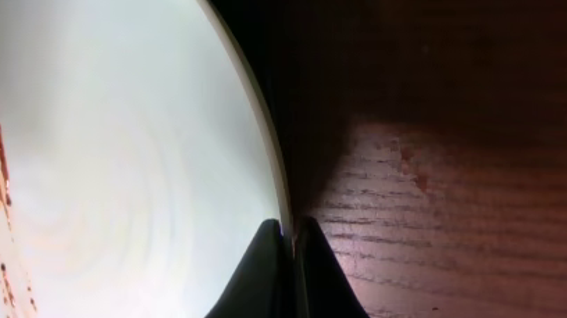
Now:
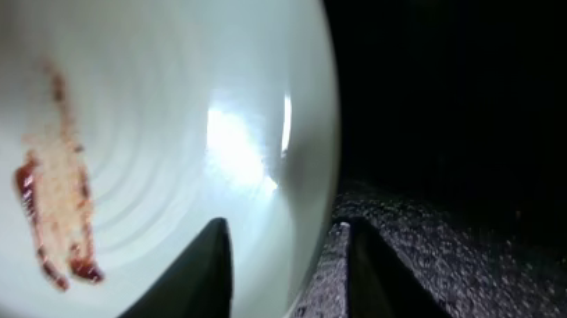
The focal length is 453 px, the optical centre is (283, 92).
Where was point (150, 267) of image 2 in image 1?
out of view
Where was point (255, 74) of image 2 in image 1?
out of view
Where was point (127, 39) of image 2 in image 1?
out of view
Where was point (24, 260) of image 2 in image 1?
out of view
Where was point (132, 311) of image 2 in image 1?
on the gripper
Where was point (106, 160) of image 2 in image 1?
out of view
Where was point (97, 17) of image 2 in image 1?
out of view
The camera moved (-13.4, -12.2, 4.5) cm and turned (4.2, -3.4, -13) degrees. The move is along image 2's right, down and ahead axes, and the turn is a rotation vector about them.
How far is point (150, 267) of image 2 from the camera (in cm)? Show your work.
In image 1: out of view, so can't triangulate
Estimated depth ≈ 12.0 cm
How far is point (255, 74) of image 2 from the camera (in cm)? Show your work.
In image 1: out of view, so can't triangulate
Estimated depth ≈ 10.2 cm
